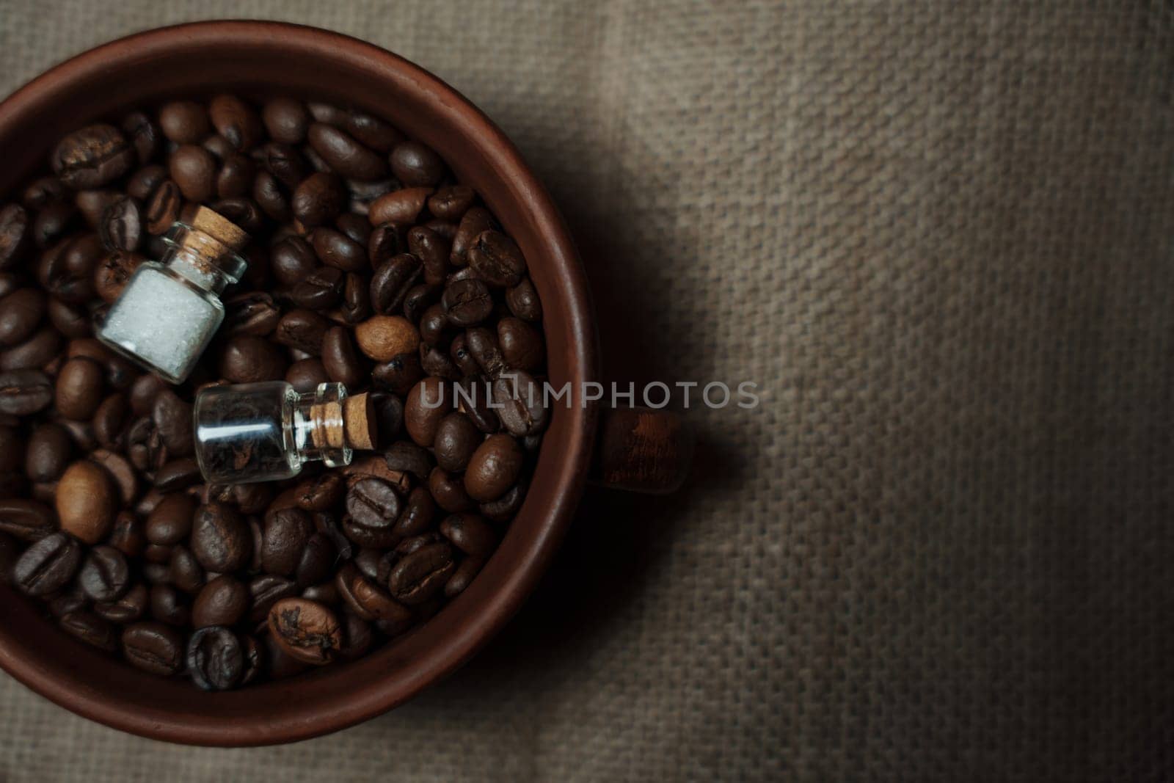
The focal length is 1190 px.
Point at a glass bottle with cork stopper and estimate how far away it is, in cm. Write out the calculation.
Position in the image: (277, 430)
Edge pixels: (195, 439), (373, 420)
Size in pixels = sqrt((373 - 195)**2 + (439 - 420)**2) = 179 px
Physical size ~ 2.5 cm
Distance from the camera = focal length * physical size / size in pixels = 1190 * 2.5 / 179 = 16.6 cm
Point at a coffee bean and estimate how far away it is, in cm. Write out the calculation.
Position in the image: (86, 501)
Edge pixels: (82, 460), (91, 542)
Size in pixels = sqrt((91 - 82)**2 + (542 - 460)**2) = 82 px
Physical size ~ 1.2 cm
Distance from the camera = focal length * physical size / size in pixels = 1190 * 1.2 / 82 = 17.4 cm
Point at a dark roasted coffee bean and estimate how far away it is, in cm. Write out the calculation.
Position in the image: (92, 156)
Edge pixels: (53, 168), (132, 147)
Size in pixels = sqrt((132 - 53)**2 + (168 - 147)**2) = 82 px
Physical size ~ 1.1 cm
Distance from the camera = focal length * physical size / size in pixels = 1190 * 1.1 / 82 = 16.0 cm
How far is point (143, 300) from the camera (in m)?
0.164
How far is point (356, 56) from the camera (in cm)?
15.5
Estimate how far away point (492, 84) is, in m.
0.193
